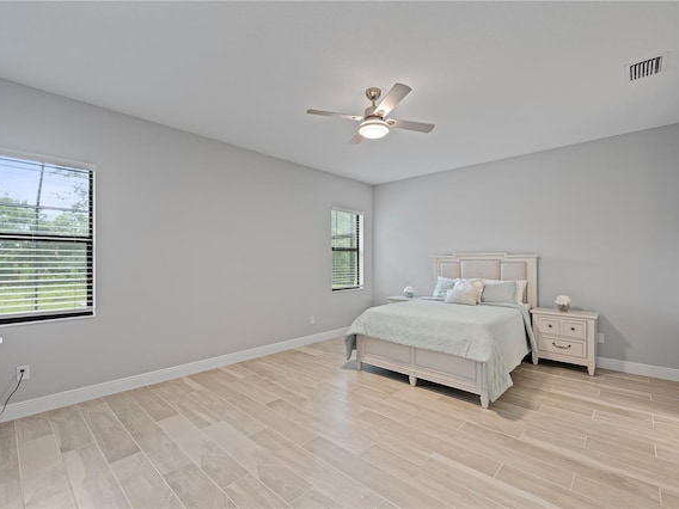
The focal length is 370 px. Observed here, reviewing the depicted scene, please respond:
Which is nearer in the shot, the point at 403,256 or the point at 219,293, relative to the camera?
the point at 219,293

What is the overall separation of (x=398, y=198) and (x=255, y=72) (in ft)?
12.4

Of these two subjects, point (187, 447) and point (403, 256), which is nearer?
point (187, 447)

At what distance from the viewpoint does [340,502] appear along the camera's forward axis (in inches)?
82.3

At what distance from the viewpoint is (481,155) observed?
15.9 feet

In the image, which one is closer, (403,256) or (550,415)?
(550,415)

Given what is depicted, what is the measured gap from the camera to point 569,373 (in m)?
4.00

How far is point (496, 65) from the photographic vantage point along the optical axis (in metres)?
2.73

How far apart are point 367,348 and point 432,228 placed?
2479mm

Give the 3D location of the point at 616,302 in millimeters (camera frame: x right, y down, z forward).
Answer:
(3127, 546, 4096)

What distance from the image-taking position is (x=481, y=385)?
126 inches

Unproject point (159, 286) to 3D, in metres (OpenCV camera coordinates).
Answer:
(-1.86, 0.33, 3.92)

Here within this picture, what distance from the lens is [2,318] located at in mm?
3087

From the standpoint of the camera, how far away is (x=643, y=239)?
3.93 meters

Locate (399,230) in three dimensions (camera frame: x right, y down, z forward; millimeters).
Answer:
(1025, -413, 6235)

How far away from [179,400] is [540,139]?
4666 mm

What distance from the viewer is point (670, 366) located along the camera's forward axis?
3752mm

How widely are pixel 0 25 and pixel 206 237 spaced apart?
7.65ft

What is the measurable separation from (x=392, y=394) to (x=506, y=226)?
2872 millimetres

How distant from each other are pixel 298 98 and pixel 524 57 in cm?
181

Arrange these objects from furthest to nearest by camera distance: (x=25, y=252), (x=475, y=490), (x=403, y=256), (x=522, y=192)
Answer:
(x=403, y=256), (x=522, y=192), (x=25, y=252), (x=475, y=490)

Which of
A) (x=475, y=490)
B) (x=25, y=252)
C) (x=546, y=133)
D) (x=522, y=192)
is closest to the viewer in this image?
(x=475, y=490)

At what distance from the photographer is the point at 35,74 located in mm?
3002
